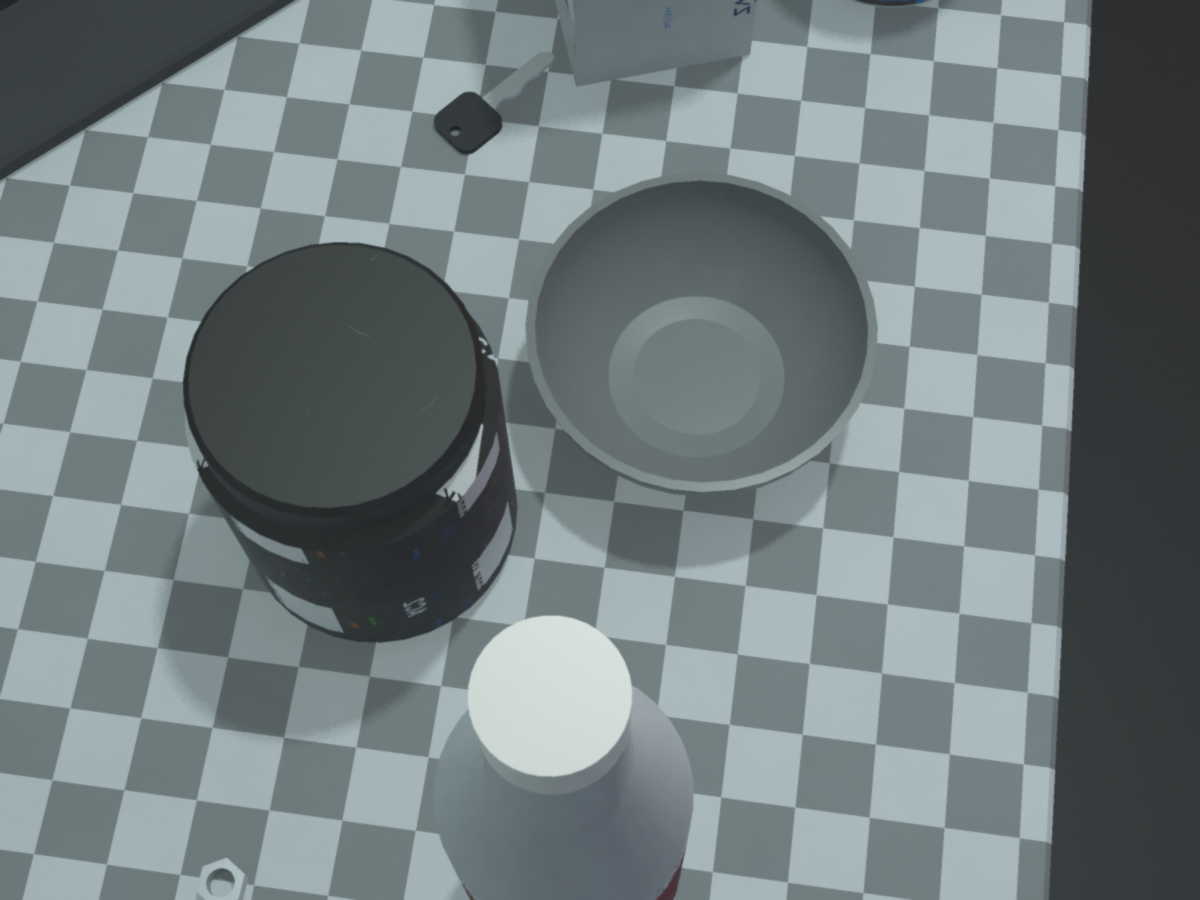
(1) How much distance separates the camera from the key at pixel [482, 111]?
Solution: About 64 centimetres.
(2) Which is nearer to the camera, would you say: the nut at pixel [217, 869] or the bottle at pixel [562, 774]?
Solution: The bottle.
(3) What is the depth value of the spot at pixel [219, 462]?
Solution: About 48 centimetres.
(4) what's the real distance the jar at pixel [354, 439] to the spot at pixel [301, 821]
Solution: About 14 centimetres.
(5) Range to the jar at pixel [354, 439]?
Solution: About 48 centimetres.
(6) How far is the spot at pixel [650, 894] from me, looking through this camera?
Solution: About 42 centimetres.
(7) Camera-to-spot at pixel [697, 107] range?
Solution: About 65 centimetres.
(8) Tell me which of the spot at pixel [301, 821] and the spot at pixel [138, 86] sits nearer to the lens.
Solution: The spot at pixel [301, 821].
